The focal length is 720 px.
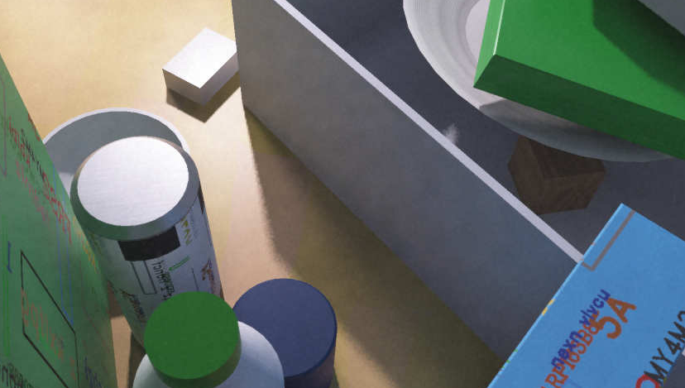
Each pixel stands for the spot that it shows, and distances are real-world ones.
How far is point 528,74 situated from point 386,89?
0.252 ft

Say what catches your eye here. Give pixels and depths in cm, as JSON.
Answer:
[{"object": "block", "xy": [202, 66], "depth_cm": 49.2}, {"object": "can", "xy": [146, 224], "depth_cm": 28.5}, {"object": "cylinder", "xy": [294, 330], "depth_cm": 34.4}]

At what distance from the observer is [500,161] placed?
47.6cm

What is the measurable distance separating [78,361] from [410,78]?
31.0 cm

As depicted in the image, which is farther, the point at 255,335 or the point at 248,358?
the point at 255,335

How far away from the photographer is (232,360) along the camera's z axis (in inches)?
9.01

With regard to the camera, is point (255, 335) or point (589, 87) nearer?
point (255, 335)

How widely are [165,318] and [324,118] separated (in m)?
0.20

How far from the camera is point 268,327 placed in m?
0.34

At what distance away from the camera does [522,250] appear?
327mm

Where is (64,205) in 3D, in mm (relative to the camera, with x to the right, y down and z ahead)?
(-131, 5, 338)

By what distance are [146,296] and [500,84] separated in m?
0.21

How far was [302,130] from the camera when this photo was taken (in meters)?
0.45

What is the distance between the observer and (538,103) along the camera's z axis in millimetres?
386

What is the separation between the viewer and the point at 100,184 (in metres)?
0.29

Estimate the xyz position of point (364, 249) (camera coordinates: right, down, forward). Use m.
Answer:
(0.013, 0.034, 0.437)

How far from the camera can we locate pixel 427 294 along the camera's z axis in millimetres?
422

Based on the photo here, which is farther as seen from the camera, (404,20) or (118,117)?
(404,20)
